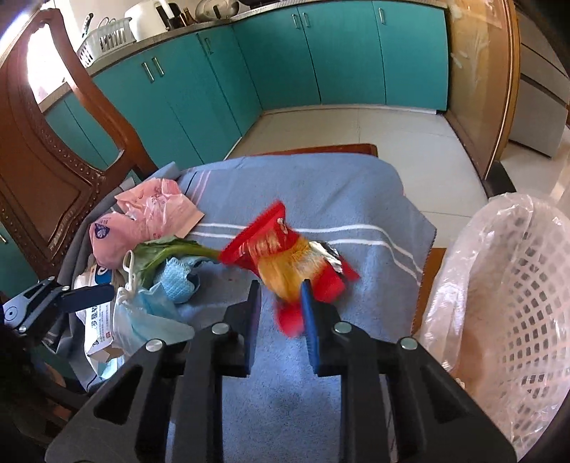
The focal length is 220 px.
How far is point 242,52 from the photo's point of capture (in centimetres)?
101.6

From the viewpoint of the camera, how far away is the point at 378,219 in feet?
0.57

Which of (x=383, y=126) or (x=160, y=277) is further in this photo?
(x=383, y=126)

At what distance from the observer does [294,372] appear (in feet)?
0.42

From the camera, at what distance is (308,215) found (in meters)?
0.20

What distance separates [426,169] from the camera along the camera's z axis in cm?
76.2

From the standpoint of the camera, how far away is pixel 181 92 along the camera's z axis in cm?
72.7

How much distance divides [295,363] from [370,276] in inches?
3.21

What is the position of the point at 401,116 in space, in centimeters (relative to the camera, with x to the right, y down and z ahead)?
(70.7, -68.0, 103.2)

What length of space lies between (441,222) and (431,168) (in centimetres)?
29.7

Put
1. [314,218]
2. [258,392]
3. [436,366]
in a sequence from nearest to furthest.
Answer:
[436,366]
[258,392]
[314,218]

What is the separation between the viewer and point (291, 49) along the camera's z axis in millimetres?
954

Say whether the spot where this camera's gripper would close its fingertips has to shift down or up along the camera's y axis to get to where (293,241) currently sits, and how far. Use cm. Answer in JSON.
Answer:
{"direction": "up", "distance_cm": 2.9}

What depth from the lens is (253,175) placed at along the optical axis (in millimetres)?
261

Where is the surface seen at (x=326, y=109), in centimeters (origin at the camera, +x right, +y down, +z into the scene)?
(28.4, -78.0, 123.4)

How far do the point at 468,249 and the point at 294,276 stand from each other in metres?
0.11

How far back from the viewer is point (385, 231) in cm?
17.0

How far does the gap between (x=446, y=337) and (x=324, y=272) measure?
86mm

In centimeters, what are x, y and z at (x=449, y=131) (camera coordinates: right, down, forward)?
(94.1, -56.2, 87.5)

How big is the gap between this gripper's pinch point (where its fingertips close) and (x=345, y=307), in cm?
4.8

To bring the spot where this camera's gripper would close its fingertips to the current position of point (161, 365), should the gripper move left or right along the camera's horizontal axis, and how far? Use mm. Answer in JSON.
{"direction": "left", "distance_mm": 43}

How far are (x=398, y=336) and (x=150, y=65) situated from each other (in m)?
1.00

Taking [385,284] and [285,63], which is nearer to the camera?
[385,284]

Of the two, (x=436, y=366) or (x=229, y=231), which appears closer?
(x=436, y=366)

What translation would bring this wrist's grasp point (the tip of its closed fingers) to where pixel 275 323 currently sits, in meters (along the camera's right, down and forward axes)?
(-0.006, 0.033, 0.025)

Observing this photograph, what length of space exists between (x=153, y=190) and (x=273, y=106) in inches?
52.54

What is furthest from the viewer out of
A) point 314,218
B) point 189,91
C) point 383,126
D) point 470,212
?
point 383,126
